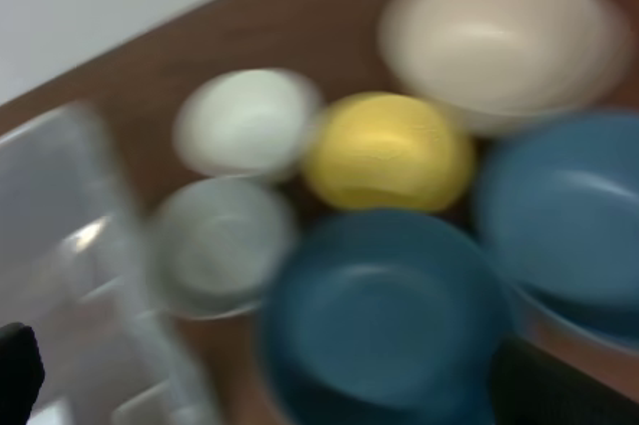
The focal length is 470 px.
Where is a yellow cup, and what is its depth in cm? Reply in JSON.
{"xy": [391, 157], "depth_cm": 41.7}
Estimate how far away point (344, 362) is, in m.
0.346
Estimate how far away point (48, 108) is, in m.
0.558
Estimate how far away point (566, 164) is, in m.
0.373
